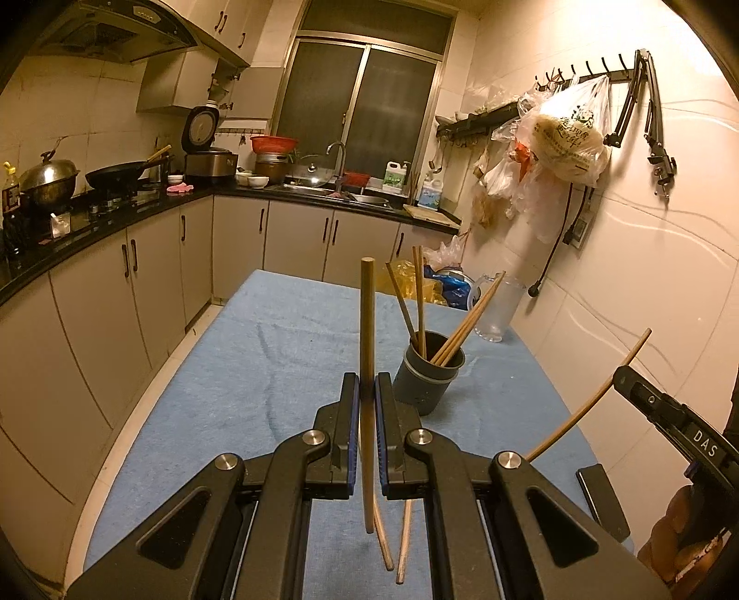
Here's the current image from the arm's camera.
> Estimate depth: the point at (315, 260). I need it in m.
1.617 m
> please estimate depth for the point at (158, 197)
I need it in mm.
999 mm
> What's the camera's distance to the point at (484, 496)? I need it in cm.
6.3 cm
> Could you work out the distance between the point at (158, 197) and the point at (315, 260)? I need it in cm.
95.9 cm
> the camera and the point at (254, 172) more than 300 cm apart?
no
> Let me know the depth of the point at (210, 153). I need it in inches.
49.0 in
